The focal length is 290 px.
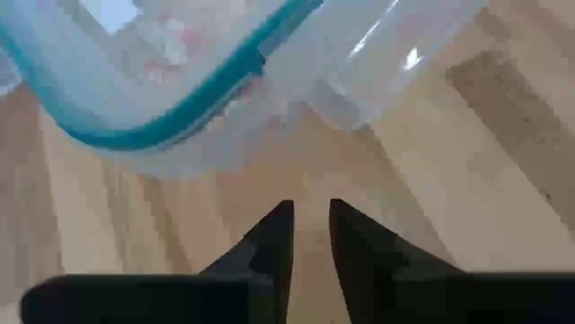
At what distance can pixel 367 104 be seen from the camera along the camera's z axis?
153 mm

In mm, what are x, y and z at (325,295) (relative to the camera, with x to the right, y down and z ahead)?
(17, 59, 130)

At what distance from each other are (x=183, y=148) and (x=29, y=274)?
4.32 inches

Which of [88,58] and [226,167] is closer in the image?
[226,167]

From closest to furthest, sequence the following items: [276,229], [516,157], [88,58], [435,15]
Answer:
1. [276,229]
2. [516,157]
3. [435,15]
4. [88,58]

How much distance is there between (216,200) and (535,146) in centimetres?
15.5

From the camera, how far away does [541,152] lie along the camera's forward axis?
0.426 ft

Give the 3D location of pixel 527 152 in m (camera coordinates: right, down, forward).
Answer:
(0.109, -0.005, 0.131)

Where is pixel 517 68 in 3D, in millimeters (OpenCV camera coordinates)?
(113, -47, 143)

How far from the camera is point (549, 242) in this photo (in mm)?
120

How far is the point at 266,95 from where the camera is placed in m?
0.167

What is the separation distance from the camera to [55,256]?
0.527 ft

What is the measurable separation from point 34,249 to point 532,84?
0.277 meters

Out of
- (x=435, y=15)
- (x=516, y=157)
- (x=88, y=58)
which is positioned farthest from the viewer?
(x=88, y=58)

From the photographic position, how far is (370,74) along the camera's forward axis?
6.20 inches

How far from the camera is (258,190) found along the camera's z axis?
0.496ft

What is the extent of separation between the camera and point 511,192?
12.8 cm

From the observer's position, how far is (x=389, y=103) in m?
0.151

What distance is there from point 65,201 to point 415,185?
0.195 m

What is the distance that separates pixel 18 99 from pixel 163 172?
0.136 metres

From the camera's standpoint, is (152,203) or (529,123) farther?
(152,203)

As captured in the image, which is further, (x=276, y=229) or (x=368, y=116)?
(x=368, y=116)

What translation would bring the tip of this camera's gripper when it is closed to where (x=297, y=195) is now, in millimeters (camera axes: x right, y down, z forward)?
(-5, -2, 37)

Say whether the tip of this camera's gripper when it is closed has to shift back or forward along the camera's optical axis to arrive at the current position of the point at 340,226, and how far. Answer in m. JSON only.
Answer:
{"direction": "back", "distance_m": 0.020}

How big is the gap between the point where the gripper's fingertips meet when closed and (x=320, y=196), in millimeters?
35

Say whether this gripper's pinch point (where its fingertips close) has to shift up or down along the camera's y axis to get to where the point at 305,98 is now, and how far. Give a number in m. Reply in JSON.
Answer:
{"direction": "up", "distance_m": 0.054}

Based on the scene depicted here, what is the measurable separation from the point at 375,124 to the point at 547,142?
0.076 meters
